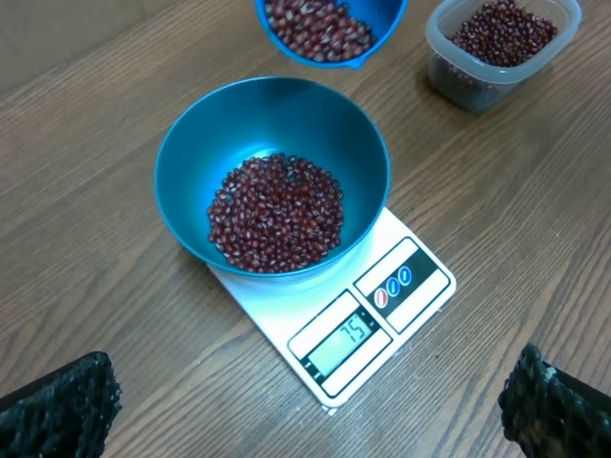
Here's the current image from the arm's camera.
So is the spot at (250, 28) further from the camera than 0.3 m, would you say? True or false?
true
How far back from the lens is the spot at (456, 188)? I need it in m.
0.406 m
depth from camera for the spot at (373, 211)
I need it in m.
0.299 m
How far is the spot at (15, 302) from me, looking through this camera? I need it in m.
0.360 m
